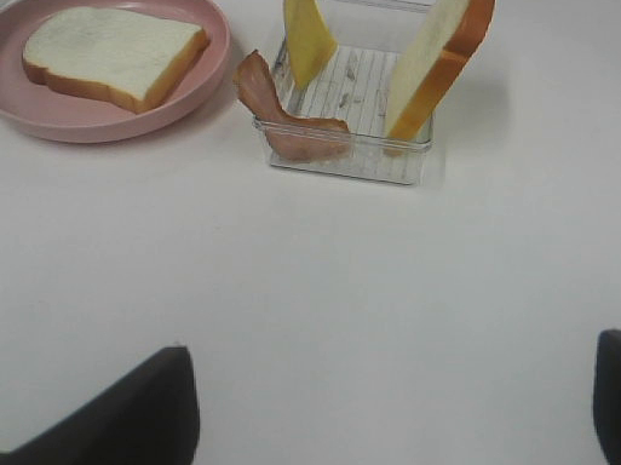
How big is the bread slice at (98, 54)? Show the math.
Real span ≈ 12.9 cm
Opposite edges: (28, 39), (184, 72)
Span in the image = √((184 - 28)² + (72 - 39)²) = 159 px
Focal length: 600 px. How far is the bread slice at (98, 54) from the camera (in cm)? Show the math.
Depth = focal length × real span / span in the image = 600 × 12.9 / 159 = 48.7 cm
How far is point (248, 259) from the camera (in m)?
0.419
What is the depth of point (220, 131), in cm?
49.7
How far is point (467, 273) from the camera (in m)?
0.424
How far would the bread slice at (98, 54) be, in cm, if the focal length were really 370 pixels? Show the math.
Depth = focal length × real span / span in the image = 370 × 12.9 / 159 = 30.0 cm
